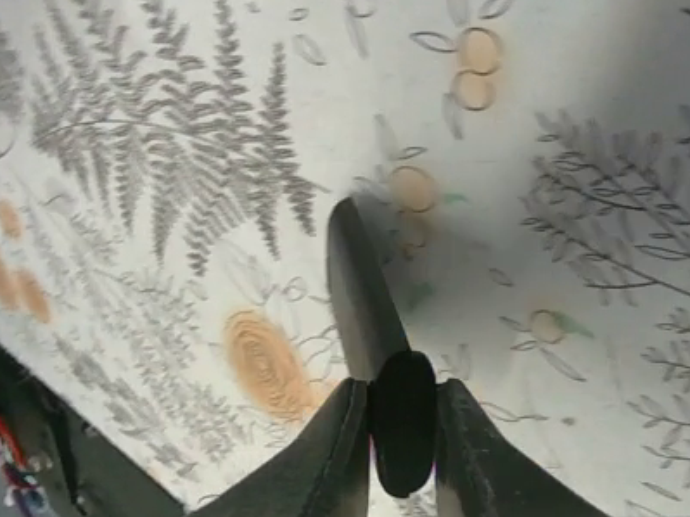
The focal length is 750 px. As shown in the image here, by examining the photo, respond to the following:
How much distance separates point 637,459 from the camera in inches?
6.05

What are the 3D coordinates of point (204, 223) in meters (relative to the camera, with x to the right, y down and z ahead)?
(-0.043, -0.010, 0.239)

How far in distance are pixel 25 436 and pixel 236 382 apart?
243 mm

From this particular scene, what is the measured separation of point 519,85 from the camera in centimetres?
14.3

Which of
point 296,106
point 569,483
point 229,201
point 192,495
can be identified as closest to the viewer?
point 569,483

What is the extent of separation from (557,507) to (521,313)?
0.086 m

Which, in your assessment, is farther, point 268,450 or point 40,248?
point 40,248

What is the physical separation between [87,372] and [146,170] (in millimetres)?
145

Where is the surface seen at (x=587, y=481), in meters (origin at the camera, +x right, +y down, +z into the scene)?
(0.056, 0.051, 0.166)

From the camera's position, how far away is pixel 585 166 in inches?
5.47

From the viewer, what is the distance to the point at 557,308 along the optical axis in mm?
155

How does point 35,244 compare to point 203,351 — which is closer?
point 203,351

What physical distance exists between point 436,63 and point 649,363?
0.245 feet

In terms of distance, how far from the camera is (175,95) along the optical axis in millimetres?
224

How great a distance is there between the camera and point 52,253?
1.093 feet

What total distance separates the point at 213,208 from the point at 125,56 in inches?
2.08

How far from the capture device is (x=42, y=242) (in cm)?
33.7

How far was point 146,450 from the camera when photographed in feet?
1.126

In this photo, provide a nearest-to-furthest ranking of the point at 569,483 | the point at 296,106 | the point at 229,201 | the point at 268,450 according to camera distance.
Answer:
1. the point at 569,483
2. the point at 296,106
3. the point at 229,201
4. the point at 268,450

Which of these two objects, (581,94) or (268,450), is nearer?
(581,94)

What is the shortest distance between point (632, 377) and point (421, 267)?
0.183 ft

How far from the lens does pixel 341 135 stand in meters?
0.182

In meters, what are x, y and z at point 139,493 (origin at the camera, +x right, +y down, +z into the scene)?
(-0.101, 0.116, 0.370)
